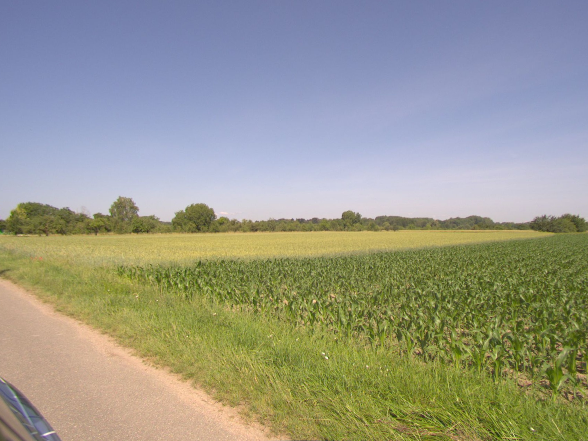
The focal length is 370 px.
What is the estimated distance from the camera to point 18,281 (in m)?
10.6

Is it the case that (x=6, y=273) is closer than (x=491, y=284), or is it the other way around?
(x=491, y=284)

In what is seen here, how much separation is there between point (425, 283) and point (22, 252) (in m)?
21.2

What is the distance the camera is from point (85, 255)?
60.2ft

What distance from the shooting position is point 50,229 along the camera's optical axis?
8187cm

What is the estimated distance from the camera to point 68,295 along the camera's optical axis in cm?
799

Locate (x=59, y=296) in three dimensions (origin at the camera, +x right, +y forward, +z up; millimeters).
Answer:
(-4939, 7975, -1554)

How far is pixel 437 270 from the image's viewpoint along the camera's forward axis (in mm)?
15482

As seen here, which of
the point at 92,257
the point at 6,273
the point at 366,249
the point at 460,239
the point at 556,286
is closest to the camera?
the point at 556,286

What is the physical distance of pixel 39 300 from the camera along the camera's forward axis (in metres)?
7.91

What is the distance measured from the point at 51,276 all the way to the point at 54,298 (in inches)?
120

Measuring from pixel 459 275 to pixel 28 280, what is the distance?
541 inches

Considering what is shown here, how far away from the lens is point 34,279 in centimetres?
1009

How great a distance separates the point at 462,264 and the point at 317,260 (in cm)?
762

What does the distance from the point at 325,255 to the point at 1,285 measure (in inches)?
735

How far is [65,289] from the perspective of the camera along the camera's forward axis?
8315 mm

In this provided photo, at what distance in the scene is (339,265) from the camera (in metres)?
18.1

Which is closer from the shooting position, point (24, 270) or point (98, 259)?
point (24, 270)

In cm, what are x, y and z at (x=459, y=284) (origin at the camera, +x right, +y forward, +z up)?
(501, 1089, -188)

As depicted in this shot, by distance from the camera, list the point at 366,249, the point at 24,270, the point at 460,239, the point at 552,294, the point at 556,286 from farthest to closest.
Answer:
the point at 460,239 > the point at 366,249 > the point at 24,270 > the point at 556,286 > the point at 552,294

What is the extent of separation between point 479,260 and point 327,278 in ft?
38.2

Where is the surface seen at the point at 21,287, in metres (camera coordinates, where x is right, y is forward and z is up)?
(-6.85, 9.56, -1.65)

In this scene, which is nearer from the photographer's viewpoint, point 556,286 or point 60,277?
point 60,277
